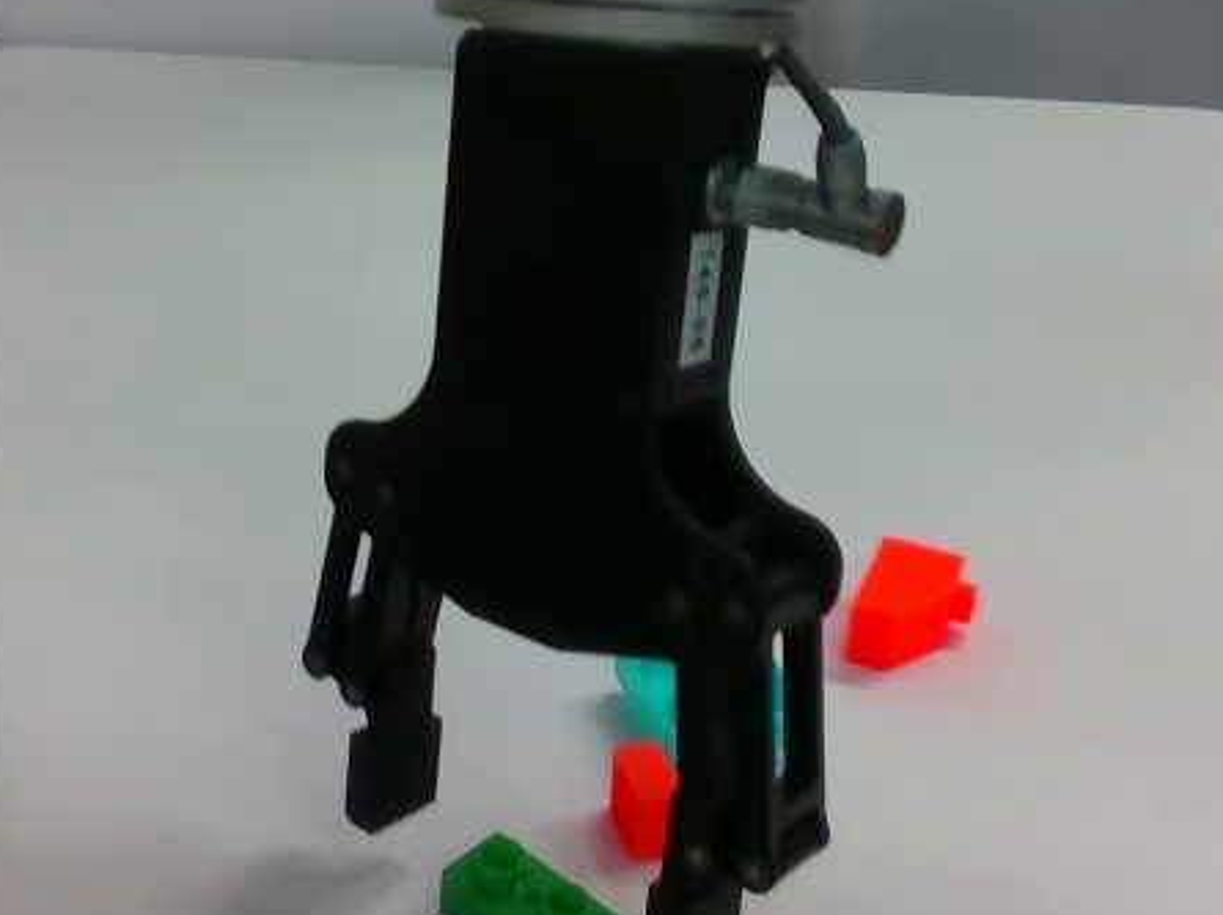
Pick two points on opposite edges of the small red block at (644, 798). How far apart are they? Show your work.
Real size ~ 2.1 cm
Edges: (644, 743), (644, 858)
Apparent size = 858 - 743 = 115 px
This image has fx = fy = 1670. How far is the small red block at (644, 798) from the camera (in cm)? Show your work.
Distance = focal length * real size / apparent size = 1670 * 2.1 / 115 = 30.5 cm
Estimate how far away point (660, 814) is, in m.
0.32
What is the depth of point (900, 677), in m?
0.37
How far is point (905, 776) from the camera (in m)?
0.34
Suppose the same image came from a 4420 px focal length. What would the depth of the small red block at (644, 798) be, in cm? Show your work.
Distance = focal length * real size / apparent size = 4420 * 2.1 / 115 = 80.7 cm
